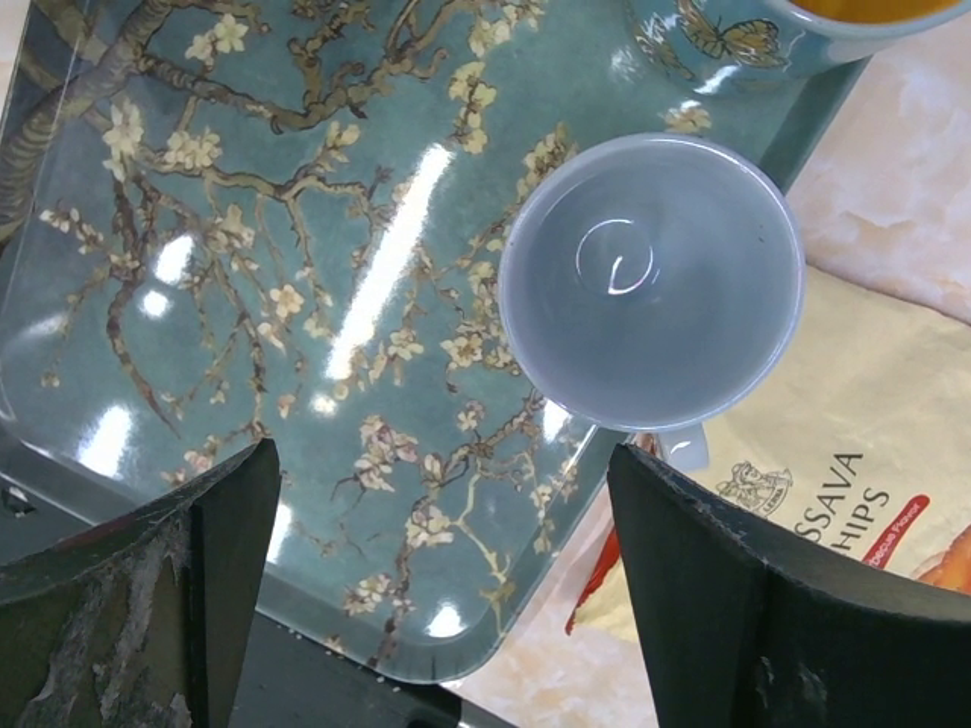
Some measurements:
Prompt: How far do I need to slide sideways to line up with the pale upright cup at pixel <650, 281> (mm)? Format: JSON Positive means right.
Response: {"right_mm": 77}

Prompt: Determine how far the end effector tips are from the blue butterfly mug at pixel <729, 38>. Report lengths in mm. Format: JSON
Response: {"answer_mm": 139}

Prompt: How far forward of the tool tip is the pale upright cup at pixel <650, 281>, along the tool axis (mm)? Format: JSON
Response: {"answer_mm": 109}

